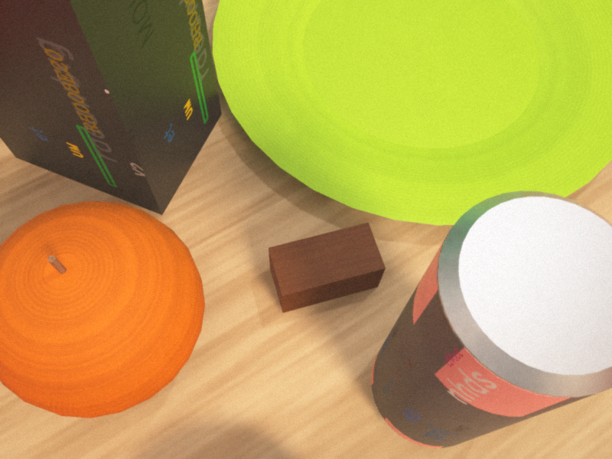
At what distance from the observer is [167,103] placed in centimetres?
25.0

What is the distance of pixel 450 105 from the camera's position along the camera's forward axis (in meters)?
0.321

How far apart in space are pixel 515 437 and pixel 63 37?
0.236 m

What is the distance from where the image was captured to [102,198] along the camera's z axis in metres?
0.294

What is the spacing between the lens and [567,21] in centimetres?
34.2

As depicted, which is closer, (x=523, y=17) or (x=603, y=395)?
(x=603, y=395)

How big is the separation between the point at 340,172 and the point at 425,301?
145mm

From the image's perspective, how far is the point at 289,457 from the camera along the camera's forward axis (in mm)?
243

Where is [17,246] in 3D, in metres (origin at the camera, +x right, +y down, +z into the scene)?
(-0.101, 0.006, 0.203)

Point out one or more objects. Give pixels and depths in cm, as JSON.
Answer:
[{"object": "block", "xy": [326, 267], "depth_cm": 25.4}]

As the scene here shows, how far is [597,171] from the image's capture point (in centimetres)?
29.1

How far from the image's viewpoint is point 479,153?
0.998 feet

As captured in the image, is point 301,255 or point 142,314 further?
point 301,255

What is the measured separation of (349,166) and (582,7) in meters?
0.183

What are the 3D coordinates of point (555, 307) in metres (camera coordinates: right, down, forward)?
(0.058, 0.018, 0.134)

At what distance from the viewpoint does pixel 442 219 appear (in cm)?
27.7

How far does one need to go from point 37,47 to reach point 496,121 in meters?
0.230

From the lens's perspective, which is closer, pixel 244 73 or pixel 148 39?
pixel 148 39
